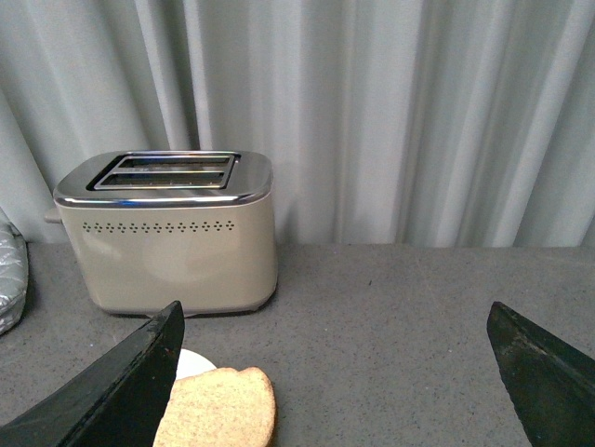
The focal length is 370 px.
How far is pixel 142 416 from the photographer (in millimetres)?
78

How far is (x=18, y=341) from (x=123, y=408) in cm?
52.2

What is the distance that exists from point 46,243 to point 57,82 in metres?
0.293

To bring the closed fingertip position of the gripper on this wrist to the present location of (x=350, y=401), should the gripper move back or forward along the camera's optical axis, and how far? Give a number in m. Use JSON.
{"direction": "forward", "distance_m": 0.291}

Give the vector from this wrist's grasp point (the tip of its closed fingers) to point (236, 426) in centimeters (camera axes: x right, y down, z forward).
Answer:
(-6.4, 15.9, 23.6)

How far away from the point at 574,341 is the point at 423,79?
405 mm

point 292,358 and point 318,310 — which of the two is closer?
point 292,358

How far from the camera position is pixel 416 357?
0.442m

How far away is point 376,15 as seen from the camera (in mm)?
498

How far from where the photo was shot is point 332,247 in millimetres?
653

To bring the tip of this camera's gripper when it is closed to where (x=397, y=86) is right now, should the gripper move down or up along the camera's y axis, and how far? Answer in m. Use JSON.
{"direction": "up", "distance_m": 0.221}

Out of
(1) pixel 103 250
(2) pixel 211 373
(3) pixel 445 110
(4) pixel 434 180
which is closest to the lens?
(2) pixel 211 373

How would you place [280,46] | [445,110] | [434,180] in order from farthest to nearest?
[434,180] → [445,110] → [280,46]

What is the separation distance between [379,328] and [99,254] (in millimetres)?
358

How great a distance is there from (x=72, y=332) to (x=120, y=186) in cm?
21.3

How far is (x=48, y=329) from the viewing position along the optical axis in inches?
19.03

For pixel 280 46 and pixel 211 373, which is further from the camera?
pixel 280 46

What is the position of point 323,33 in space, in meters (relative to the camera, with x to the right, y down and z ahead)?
(0.036, -0.270, 0.512)

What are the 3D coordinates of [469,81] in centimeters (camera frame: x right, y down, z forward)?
(24.5, -20.9, 52.4)

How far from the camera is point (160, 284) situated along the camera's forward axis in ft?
1.510

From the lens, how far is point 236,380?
1.230 feet

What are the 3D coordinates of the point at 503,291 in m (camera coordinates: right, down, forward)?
(0.305, 0.093, 0.545)

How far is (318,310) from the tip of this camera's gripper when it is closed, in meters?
0.422

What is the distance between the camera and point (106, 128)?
1.790ft

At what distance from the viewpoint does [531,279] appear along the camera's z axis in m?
0.569

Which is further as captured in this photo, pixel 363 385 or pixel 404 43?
pixel 404 43

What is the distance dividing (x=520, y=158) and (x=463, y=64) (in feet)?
0.579
